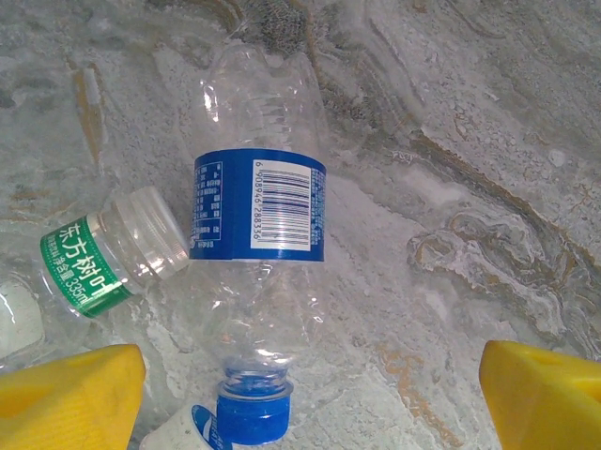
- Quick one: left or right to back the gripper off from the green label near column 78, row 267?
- Right.
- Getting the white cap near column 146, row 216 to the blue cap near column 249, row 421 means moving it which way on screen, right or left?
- Right.
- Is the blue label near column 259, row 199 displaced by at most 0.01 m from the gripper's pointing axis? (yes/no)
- No.
